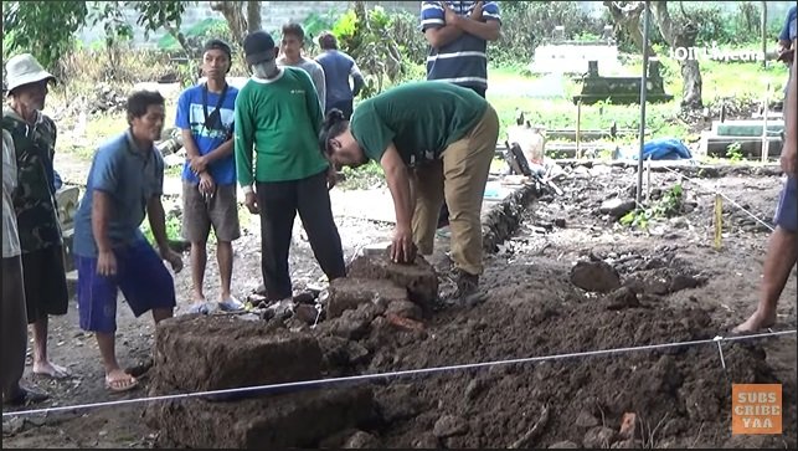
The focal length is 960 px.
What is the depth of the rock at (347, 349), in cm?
382.8
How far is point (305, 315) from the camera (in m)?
4.547
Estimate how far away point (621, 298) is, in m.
3.811
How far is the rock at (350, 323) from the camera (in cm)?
404.3
